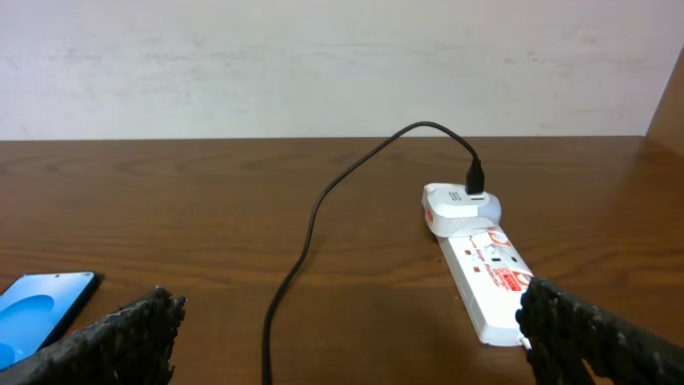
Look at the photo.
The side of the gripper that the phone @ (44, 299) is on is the left.
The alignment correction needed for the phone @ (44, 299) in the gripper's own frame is 10.1 in left and 5.5 in down.
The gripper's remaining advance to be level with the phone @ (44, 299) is 6.2 in.
